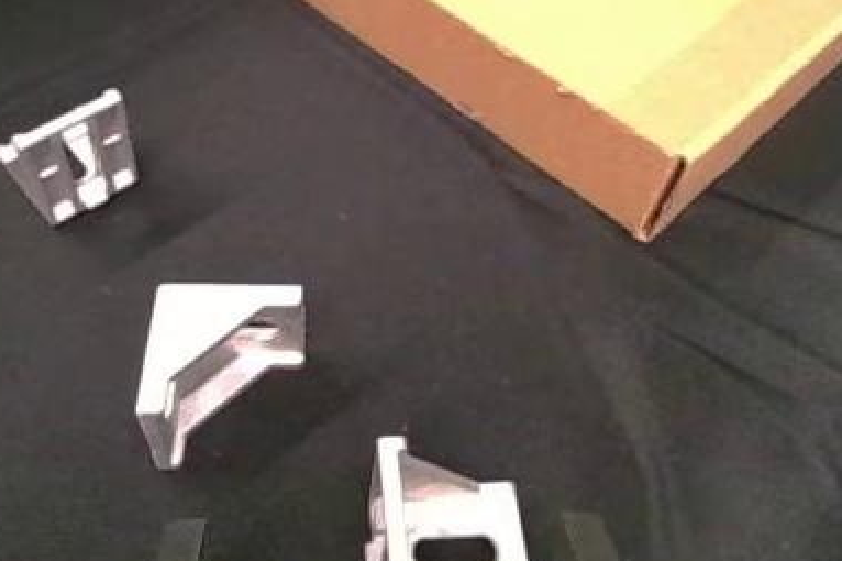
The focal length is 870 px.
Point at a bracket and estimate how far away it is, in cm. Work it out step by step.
Position in the image: (71, 163)
Edge pixels: (21, 187), (128, 135)
Span in the image = √((128 - 21)² + (187 - 135)²) = 119 px
Physical span ≈ 3.8 cm
Distance = focal length × physical span / span in the image = 870 × 3.8 / 119 = 27.8 cm
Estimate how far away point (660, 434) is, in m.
0.251
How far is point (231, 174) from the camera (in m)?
0.303
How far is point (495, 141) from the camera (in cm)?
31.5
